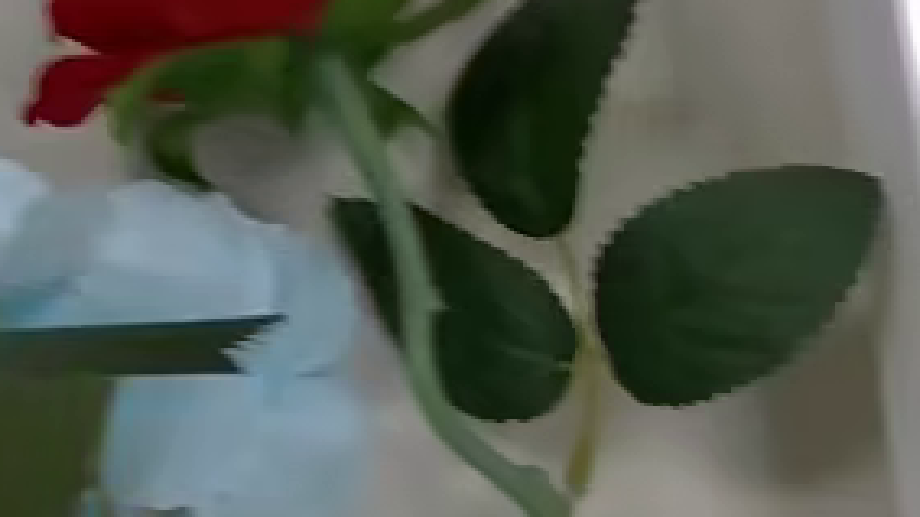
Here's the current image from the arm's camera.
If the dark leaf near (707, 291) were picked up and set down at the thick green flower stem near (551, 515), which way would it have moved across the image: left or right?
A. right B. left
B. left
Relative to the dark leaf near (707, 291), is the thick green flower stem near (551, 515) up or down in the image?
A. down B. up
A. down
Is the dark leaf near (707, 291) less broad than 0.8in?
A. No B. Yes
A. No
